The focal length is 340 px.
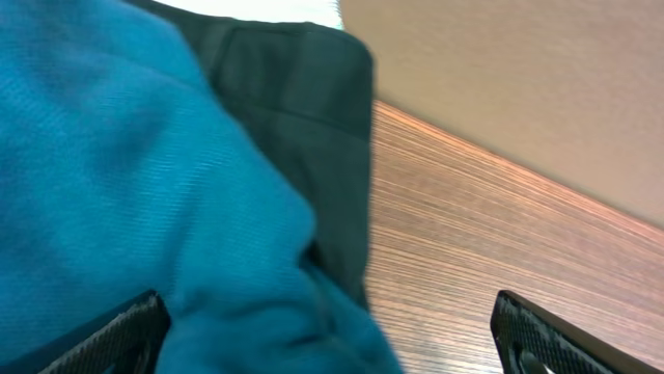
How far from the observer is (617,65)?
0.204 metres

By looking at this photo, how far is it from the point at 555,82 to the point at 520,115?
0.120ft

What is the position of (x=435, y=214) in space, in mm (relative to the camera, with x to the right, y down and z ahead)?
(75, 19, 246)

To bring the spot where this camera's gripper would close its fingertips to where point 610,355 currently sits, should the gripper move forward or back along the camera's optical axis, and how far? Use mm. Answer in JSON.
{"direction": "back", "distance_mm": 35}

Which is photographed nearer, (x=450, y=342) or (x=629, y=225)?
(x=450, y=342)

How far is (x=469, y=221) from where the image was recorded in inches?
10.05

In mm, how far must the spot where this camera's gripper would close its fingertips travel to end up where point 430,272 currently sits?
147

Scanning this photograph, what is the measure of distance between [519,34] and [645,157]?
16.8 cm

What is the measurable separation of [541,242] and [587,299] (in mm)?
57

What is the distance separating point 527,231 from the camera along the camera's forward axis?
27.5 cm

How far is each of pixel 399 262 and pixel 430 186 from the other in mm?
68

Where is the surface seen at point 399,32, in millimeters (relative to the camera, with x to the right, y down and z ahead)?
(43, -100, 217)

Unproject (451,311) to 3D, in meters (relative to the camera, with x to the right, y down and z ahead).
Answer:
(0.078, 0.080, 0.219)

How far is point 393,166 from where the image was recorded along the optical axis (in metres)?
0.249

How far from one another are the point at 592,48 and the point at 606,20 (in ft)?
0.059

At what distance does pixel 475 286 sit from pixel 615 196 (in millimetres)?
202

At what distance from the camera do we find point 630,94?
0.220 metres

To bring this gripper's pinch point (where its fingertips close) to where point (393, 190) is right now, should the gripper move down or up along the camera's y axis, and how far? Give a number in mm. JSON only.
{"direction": "up", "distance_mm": 32}

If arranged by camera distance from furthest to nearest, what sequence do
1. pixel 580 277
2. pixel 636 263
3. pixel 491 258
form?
pixel 636 263, pixel 580 277, pixel 491 258

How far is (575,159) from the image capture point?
28.7 centimetres

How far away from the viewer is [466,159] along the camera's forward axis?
0.282 meters

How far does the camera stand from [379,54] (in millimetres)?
236

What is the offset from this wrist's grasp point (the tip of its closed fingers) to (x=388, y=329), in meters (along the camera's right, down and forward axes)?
(0.034, 0.050, 0.103)

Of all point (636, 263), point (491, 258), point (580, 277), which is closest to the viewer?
point (491, 258)

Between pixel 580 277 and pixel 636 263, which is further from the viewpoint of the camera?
pixel 636 263

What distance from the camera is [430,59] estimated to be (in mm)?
231
